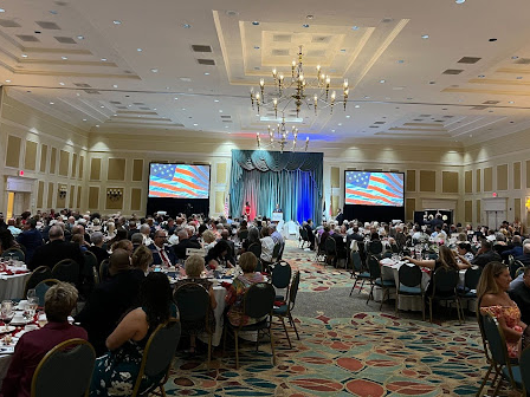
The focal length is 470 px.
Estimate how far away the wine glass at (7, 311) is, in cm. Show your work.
Edges: (6, 300), (6, 323)
Actual size ≈ 17.4 cm
Size in the image = 323 − 300 = 23 px
Depth = focal length × actual size / size in the image = 470 × 17.4 / 23 = 355.6 cm
